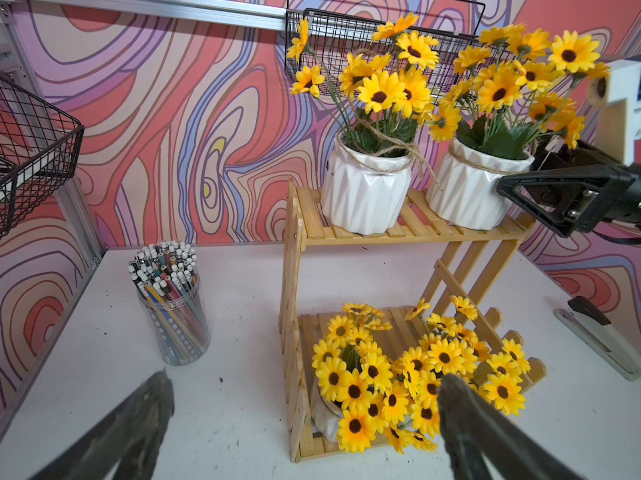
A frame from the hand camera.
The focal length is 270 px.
Does the gap between the lens and point (x=455, y=142) exceed 44 cm?
Nope.

Compare the depth of point (x=204, y=323) and point (x=502, y=225). Which is farther? Reply in plain English.
My answer is point (x=204, y=323).

Give me the depth of point (x=174, y=275). A rough figure will do. Reply in plain English.
Close to 34 cm.

